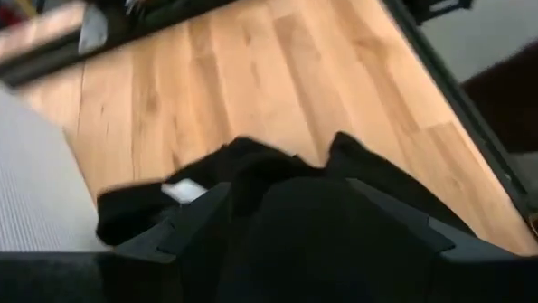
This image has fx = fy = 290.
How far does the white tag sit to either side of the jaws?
Left: 8.7 centimetres.
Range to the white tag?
27.9 centimetres.
